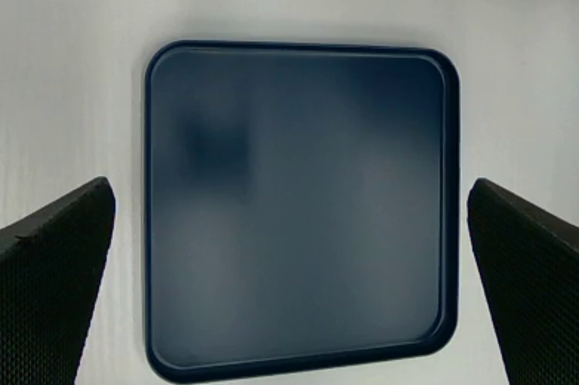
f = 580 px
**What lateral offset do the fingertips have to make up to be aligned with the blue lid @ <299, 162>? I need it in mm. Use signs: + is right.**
2

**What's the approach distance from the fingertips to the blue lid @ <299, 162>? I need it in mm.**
114

